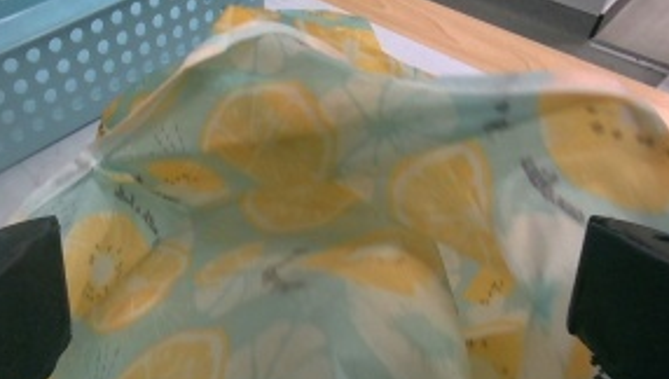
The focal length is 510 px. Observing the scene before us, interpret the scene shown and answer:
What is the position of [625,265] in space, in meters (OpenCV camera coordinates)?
(0.045, 0.012, 0.084)

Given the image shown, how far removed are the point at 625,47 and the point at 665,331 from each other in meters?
1.758

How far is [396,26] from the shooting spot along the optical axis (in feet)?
1.601

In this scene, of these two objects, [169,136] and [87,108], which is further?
[87,108]

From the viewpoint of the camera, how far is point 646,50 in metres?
1.589

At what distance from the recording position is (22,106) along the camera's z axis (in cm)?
30.0

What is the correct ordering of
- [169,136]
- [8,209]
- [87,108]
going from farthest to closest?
[87,108]
[8,209]
[169,136]

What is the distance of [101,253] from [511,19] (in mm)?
1716

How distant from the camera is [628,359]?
0.276 feet

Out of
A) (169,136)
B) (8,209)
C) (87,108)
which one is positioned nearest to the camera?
(169,136)

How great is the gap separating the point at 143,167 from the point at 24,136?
0.188m

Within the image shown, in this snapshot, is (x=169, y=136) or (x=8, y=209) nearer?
(x=169, y=136)

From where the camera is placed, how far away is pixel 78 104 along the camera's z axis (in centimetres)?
33.3

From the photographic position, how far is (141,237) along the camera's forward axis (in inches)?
7.28

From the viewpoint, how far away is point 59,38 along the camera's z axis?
0.295 m

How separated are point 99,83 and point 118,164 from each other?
184 millimetres

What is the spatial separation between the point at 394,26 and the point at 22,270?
1.518ft

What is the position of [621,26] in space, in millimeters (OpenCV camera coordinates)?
(858, -492, 1665)

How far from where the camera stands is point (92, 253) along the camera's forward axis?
17.4cm

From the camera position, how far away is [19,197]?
30.2 cm

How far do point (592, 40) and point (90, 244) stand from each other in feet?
5.653

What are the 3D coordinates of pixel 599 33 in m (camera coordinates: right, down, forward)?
(0.784, -0.464, 1.635)
